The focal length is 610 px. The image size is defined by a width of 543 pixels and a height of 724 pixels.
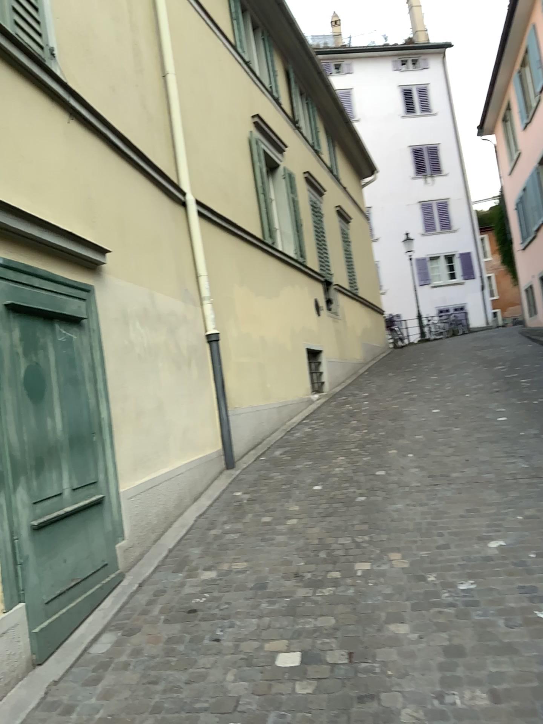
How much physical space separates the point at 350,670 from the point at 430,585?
0.80 metres

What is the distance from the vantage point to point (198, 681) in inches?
101

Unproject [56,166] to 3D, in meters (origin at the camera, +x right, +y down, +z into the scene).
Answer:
(-1.31, -1.17, 3.68)

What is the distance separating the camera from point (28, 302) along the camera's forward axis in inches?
125

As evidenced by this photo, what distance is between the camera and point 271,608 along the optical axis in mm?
3090

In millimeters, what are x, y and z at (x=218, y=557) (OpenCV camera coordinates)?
(-350, 1261, 3871)

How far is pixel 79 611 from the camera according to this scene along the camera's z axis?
3.17 meters

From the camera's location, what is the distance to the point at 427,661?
8.09 ft

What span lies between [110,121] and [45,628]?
3712 millimetres

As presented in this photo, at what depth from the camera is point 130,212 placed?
15.6ft

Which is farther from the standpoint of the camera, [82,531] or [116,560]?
[116,560]

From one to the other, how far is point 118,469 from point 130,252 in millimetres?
1709

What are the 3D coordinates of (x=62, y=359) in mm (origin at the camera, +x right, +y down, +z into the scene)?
(-1184, -4, 3410)

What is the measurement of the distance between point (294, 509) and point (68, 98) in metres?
3.29

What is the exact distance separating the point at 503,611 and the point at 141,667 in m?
1.67

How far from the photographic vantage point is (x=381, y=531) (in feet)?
12.9

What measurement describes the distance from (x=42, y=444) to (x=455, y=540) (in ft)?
7.99

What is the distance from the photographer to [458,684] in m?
2.31

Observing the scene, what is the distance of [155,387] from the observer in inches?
187

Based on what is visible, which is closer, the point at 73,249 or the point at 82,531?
the point at 82,531
